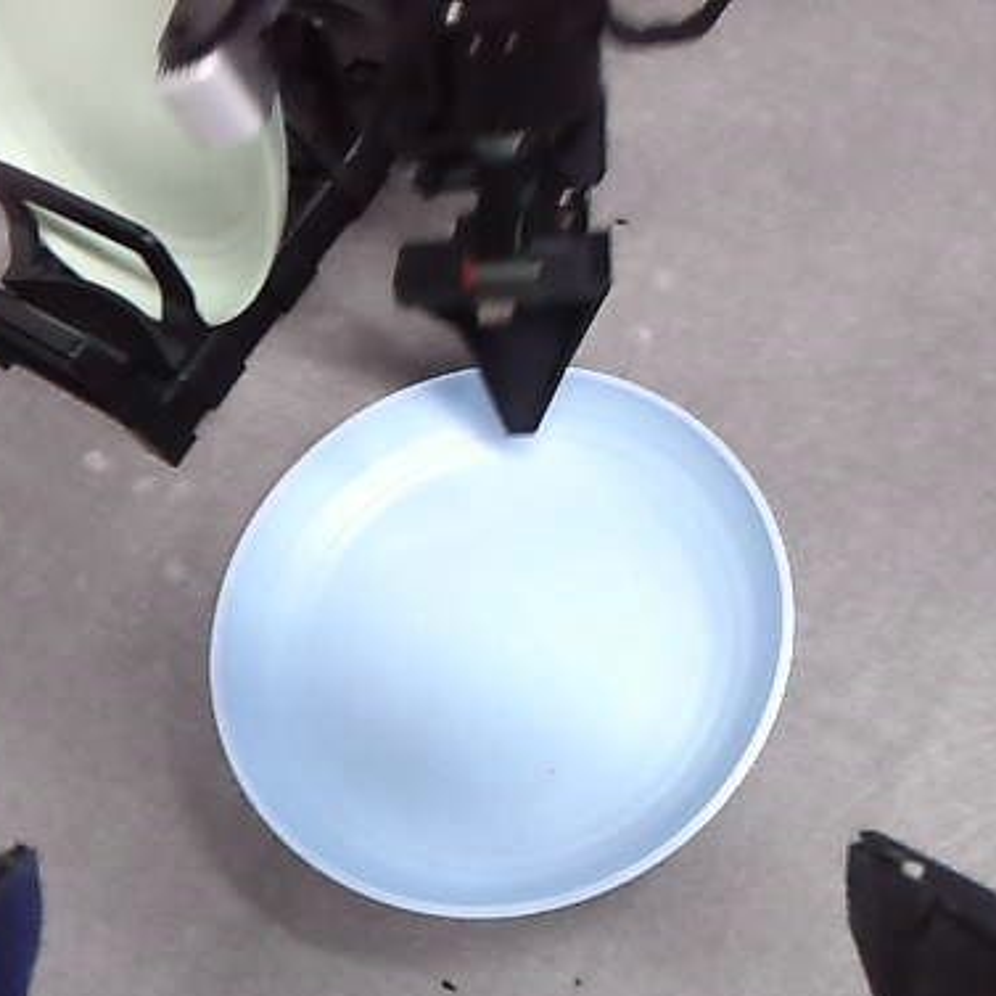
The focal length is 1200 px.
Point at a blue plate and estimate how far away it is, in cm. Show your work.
Pixel: (500, 653)
Opposite edges: (212, 643), (791, 643)
Apparent span = 791 - 212 = 579 px
Actual span: about 19.9 cm
Depth = focal length * actual span / apparent span = 1200 * 19.9 / 579 = 41.2 cm
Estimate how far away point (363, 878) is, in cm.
38.6
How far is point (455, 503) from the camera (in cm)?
44.5
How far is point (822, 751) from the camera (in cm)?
38.4
